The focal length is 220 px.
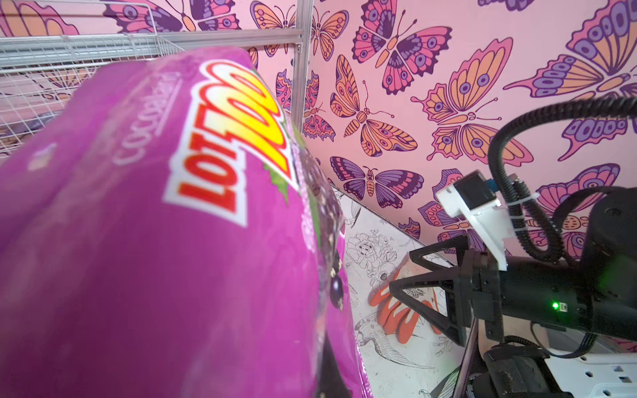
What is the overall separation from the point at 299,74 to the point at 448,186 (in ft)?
2.174

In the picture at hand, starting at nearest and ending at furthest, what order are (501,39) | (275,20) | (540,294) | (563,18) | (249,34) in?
(540,294) → (563,18) → (501,39) → (249,34) → (275,20)

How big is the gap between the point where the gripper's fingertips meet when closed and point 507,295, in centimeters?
23.2

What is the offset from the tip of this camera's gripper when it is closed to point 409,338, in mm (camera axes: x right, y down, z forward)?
(210, 227, 365)

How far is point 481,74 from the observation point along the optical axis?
457 mm

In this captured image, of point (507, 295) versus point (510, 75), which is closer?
point (507, 295)

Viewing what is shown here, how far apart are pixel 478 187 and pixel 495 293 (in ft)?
0.302

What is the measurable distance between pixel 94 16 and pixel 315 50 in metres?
0.520

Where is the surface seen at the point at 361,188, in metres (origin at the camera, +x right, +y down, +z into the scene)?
(0.191, -0.023, 0.797)

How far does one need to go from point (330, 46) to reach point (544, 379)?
77.8 cm

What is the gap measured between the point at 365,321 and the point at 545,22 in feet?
1.994

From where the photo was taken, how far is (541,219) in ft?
0.619

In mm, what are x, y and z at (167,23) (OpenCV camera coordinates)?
(-286, -328, 453)

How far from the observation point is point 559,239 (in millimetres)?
193

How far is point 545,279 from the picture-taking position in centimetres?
20.5

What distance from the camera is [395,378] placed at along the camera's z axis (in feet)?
1.354

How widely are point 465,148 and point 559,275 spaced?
398 millimetres

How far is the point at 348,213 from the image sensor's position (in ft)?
2.346

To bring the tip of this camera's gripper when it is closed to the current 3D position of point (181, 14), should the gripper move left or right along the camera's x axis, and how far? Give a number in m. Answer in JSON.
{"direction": "left", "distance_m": 0.262}

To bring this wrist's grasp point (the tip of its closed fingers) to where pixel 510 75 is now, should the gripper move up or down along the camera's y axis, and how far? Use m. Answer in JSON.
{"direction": "up", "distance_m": 0.267}

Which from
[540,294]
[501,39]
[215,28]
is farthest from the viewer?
[215,28]

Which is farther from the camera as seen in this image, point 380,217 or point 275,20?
point 380,217

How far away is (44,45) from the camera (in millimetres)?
330

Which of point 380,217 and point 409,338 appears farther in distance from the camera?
point 380,217

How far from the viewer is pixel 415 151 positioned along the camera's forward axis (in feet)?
2.014

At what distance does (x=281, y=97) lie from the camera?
771mm

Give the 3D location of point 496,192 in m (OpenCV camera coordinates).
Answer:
(0.191, -0.002, 0.226)
